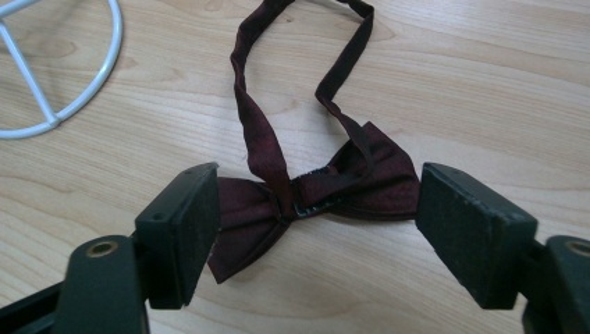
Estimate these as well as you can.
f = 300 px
Question: I'd like the distance from the camera to the spot at pixel column 121, row 195. Measure in centimeters.
Answer: 18.6 cm

Question: How far is the spot at pixel column 313, row 31 from where the picture was taken? Measure in centimeters.
Answer: 19.8 cm

Question: The spot at pixel column 219, row 267 vs the spot at pixel column 237, row 121: is the first one nearer the camera?
Answer: yes

Question: which of the spot at pixel column 338, row 252 and the spot at pixel column 59, row 178 does the camera see from farther away
Answer: the spot at pixel column 59, row 178

